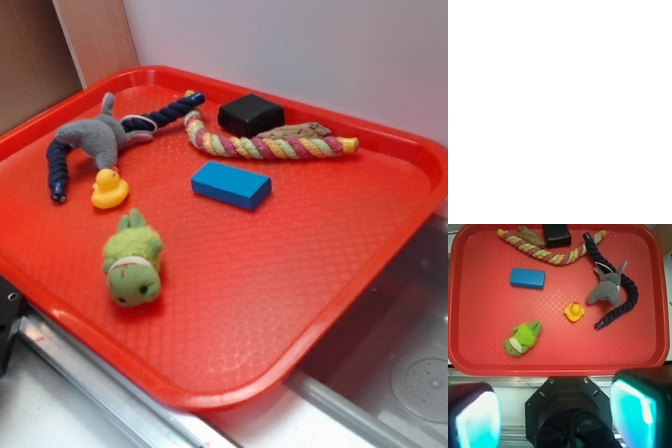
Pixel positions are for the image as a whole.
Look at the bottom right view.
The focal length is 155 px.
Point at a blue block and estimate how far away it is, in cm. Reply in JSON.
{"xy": [527, 278], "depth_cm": 27.2}
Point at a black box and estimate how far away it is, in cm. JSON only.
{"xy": [556, 235], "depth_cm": 27.2}
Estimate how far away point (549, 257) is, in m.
0.276
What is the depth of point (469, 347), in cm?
27.4
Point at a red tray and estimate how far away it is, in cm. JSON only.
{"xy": [481, 355], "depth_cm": 27.4}
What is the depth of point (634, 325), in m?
0.288
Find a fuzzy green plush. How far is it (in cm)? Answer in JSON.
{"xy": [523, 339], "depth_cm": 24.8}
